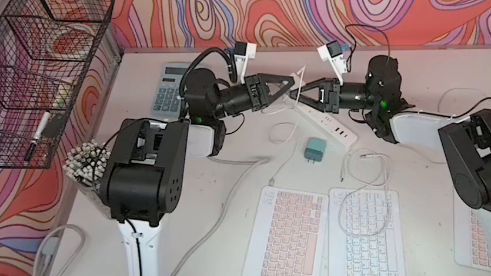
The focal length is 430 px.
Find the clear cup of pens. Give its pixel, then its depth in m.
(86, 164), 0.786 m
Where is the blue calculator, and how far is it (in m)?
(171, 76), 1.144 m
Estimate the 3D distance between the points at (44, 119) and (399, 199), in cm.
71.1
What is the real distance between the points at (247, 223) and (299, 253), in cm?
12.6
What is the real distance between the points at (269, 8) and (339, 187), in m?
0.52
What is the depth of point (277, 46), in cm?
126.3
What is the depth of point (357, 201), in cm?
93.4
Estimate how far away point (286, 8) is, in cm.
117.3
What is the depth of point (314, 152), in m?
1.00
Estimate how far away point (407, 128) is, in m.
0.78
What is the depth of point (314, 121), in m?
1.05
